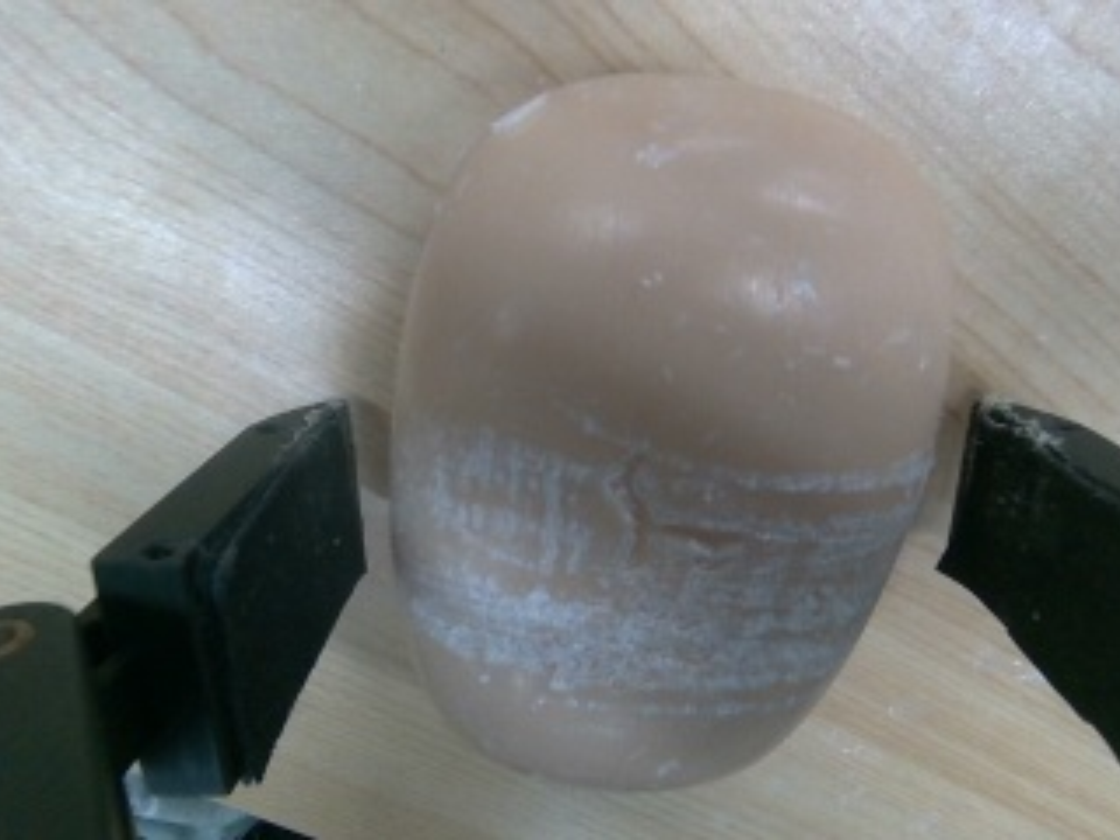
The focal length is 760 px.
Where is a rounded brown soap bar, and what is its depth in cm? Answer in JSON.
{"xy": [673, 348], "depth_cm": 6.9}
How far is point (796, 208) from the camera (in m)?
0.067
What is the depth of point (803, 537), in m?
0.077
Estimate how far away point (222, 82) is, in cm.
8.0
